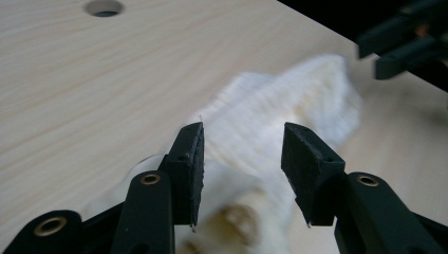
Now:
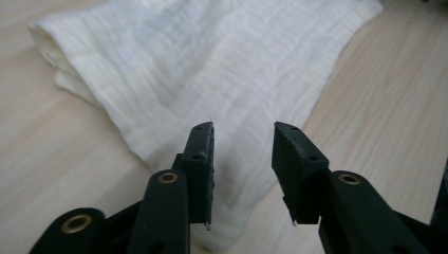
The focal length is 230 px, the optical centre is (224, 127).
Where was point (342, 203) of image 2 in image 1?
on the gripper
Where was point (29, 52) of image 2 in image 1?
hidden
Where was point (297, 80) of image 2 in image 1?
hidden
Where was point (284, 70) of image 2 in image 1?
hidden
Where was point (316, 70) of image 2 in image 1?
hidden
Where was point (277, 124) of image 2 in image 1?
on the gripper
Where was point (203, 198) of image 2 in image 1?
on the gripper
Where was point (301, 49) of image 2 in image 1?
hidden
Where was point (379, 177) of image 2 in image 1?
out of view
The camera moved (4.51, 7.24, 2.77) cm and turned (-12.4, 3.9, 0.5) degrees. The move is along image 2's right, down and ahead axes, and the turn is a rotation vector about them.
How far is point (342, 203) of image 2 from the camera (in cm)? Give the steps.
In image 1: it moves with the camera, so can't triangulate
Depth by eye ≈ 6.0 cm
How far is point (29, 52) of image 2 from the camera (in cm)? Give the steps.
In image 1: hidden, so can't triangulate
Depth by eye ≈ 14.2 cm
